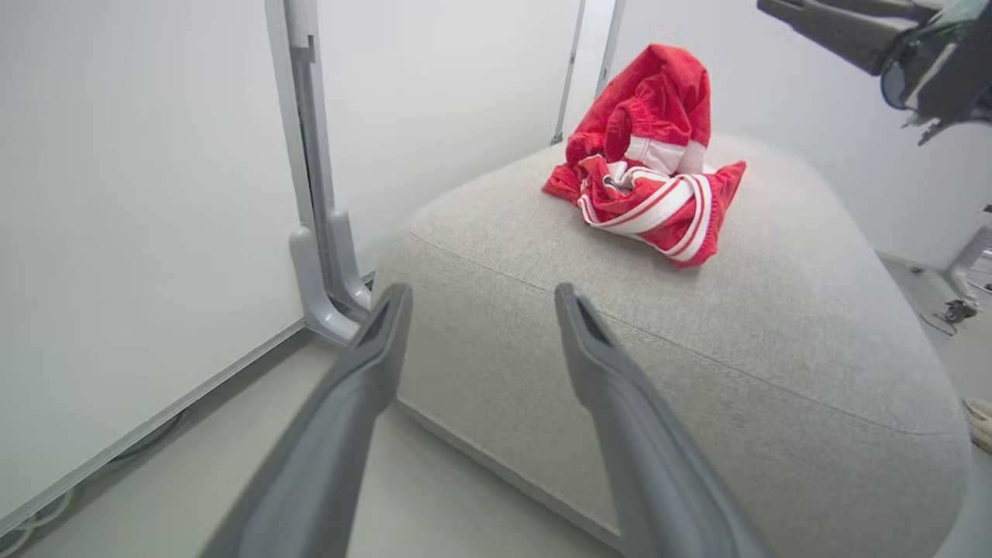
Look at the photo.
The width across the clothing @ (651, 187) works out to 17.3 cm.
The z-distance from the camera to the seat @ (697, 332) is 29.1 cm.
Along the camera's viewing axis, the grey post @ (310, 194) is 58.4 cm out.
